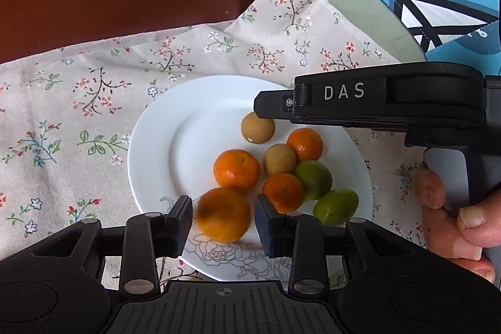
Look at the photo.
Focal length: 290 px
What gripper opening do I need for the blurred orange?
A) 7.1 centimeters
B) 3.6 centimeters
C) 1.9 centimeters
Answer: B
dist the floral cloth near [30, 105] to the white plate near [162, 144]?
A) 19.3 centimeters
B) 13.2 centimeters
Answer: B
